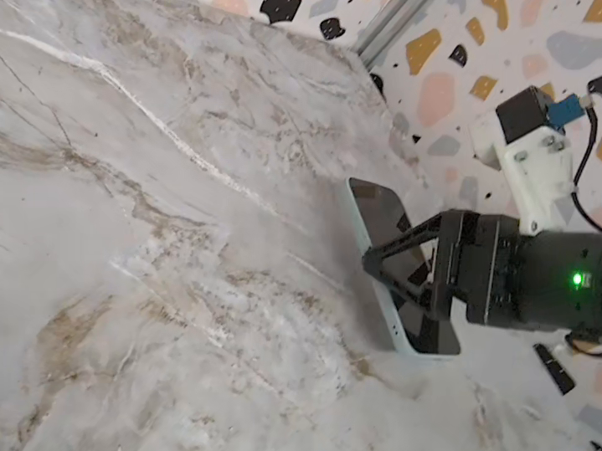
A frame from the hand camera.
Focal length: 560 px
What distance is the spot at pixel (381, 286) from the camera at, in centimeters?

approximately 44.7 centimeters

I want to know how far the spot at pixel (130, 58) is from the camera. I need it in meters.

approximately 0.459 meters

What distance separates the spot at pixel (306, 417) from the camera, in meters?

approximately 0.368 meters

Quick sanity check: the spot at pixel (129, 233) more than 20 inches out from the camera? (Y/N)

N

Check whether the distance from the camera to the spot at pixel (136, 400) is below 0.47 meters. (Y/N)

Y

